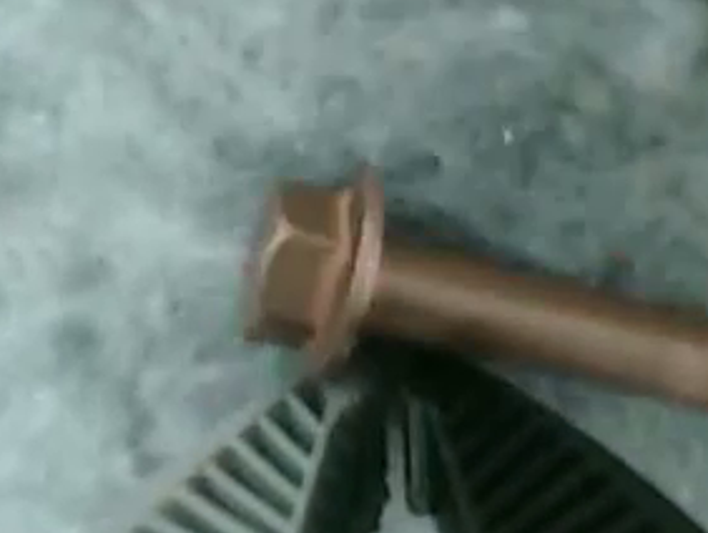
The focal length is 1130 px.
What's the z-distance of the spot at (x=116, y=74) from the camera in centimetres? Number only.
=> 13.0
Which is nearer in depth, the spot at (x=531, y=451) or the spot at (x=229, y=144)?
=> spot at (x=531, y=451)
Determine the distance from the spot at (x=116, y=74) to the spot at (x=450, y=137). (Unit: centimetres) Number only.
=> 3.8
